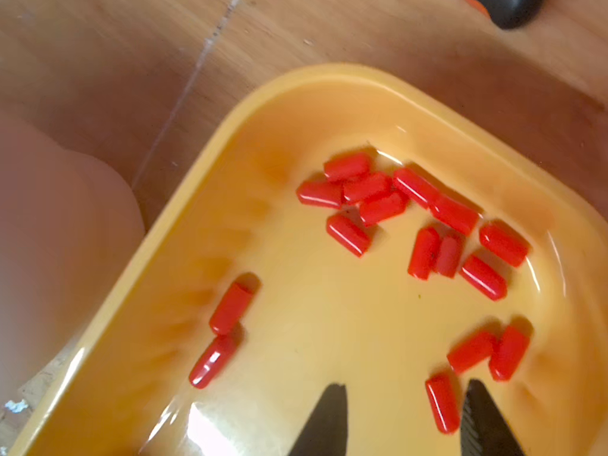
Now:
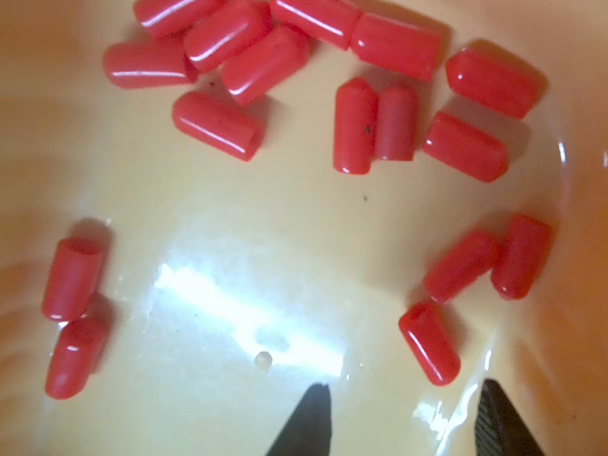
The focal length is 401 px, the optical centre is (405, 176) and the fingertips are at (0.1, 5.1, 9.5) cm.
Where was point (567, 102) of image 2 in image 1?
[543, 263]
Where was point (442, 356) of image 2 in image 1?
[449, 413]
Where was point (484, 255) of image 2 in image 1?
[486, 347]
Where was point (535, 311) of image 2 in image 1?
[514, 392]
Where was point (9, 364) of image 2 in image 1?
[173, 356]
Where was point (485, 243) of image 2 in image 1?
[487, 339]
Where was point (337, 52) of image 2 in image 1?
[421, 209]
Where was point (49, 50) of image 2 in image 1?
[278, 178]
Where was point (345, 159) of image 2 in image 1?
[415, 269]
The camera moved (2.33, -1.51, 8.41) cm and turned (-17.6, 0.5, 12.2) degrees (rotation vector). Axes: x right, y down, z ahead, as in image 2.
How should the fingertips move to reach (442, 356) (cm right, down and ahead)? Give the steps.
In image 1: (449, 413)
Lens distortion: small
Without the rotation = (449, 413) rotated by (17.6, -0.5, -12.2) degrees = (472, 257)
Shift in y = 257 − 356 = -99 px
Pixels from centre = 257 − 176 = 81 px
Depth = (focal length × move down − pixels from centre × move ahead) ÷ shift = (401 × (-1.51) − 81 × 8.41) ÷ (-99) = (-605.51 − 681.21) ÷ (-99) = -1286.72 ÷ (-99) = 13.0 cm
Right of the camera ≈ 1.2 cm
Down from the camera ≈ 5.4 cm
From the fingertips = (right, down, depth) − fingertips = (1.2, 5.4, 13.0) − (0.1, 5.1, 9.5) = (1.1, 0.3, 3.5) cm
Would closing now pinch that exact spot? no
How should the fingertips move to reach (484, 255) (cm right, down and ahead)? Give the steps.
In image 1: (486, 347)
Lens distortion: small, but non-square pixels can throw off triangulation
Estimated depth ≈ 11.7 cm
Right of the camera = (x − centre x) × depth ÷ focal length = (484 − 405) × 11.7 ÷ 401 = 2.3 cm
Down from the camera = (y − centre y) × depth ÷ focal length = (255 − 176) × 11.7 ÷ 401 = 2.3 cm
From the fingertips = (right, down, depth) − fingertips = (2.3, 2.3, 11.7) − (0.1, 5.1, 9.5) = (2.2, -2.8, 2.2) cm
Would closing now pinch that exact spot? no
